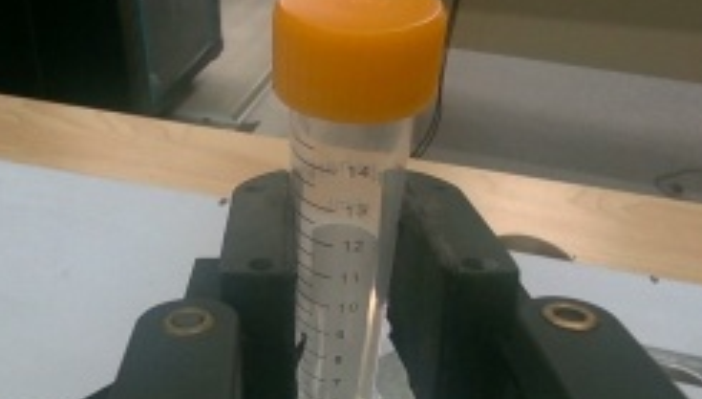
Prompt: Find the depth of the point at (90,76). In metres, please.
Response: ~1.385 metres

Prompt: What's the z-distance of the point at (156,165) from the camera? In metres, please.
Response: ~0.369 metres

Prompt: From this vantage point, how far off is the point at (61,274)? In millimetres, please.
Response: ~258 millimetres

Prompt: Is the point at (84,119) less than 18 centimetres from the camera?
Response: no

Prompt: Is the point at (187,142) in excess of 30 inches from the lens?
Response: no

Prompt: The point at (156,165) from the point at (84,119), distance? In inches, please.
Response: ~3.2 inches

